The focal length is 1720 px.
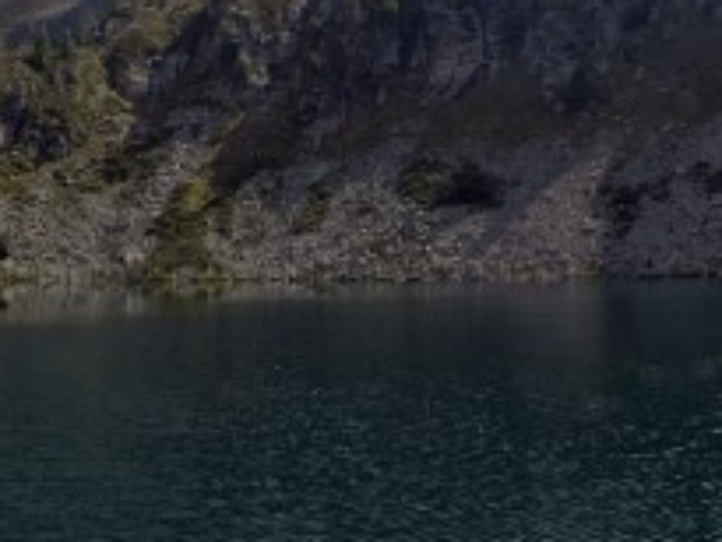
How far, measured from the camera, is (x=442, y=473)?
69894 mm

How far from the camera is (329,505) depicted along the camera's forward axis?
62.6 m

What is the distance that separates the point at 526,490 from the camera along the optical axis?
65792mm

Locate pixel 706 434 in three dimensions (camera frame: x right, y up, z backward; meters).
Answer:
(15.91, -7.57, -80.55)

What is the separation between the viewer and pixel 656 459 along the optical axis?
73208 mm

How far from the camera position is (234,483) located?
66.9 metres

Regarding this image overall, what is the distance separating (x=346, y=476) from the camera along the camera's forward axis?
68.9m

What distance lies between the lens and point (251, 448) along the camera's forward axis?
251 feet

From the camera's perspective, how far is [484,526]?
58.9m

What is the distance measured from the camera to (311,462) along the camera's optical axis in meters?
72.4
